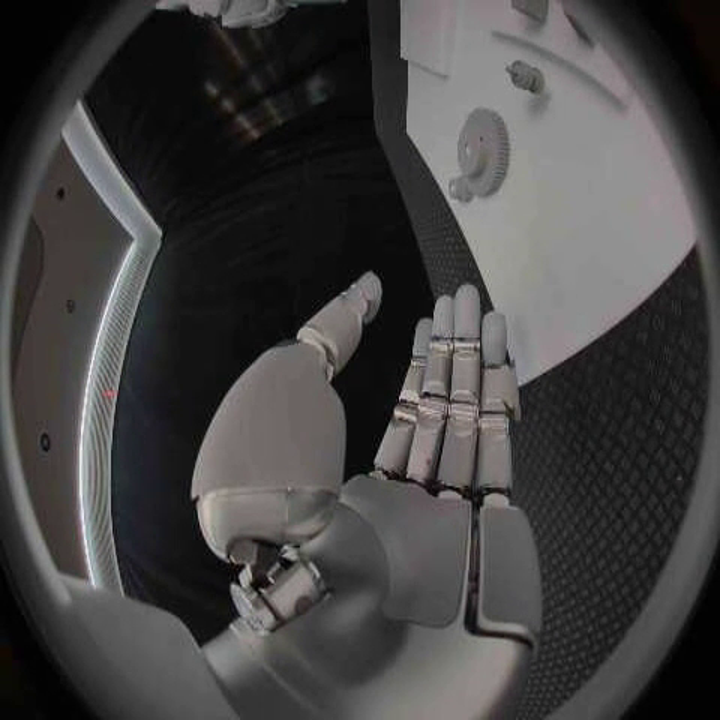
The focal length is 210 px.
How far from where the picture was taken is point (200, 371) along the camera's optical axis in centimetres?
68.1

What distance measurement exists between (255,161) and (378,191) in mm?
864

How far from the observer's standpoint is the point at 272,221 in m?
0.90

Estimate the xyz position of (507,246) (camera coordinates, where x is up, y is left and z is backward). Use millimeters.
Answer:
(74, -116, -132)

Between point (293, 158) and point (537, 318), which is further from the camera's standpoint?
point (293, 158)

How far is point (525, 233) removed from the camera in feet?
0.35

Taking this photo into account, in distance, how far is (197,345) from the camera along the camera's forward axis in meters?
0.72

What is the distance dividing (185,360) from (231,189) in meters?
0.99

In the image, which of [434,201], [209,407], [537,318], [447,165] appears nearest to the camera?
[537,318]

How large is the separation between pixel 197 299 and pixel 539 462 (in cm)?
123.0

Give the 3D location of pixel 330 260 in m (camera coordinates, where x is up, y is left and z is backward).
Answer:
(0.316, 0.128, -0.761)

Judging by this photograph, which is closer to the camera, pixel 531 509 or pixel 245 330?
pixel 531 509

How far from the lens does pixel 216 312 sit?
0.76 meters

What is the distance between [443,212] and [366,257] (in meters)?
0.55

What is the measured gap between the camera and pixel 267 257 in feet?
2.70

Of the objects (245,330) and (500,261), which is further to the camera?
(245,330)

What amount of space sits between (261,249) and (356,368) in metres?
0.68

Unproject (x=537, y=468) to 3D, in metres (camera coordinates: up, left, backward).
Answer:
(-0.072, -0.145, -0.126)

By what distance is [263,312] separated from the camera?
0.73 meters

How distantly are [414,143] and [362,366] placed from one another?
45.6 cm

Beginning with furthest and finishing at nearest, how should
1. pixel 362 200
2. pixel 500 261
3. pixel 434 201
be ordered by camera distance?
pixel 362 200, pixel 434 201, pixel 500 261

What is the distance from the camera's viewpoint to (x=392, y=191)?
34.66 inches

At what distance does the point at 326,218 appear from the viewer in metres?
0.85
